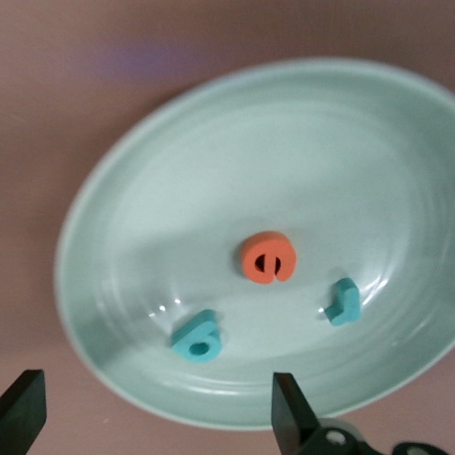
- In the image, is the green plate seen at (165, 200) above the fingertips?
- Yes.
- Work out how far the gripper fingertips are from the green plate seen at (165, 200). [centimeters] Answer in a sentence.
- I estimate 7.7 cm.
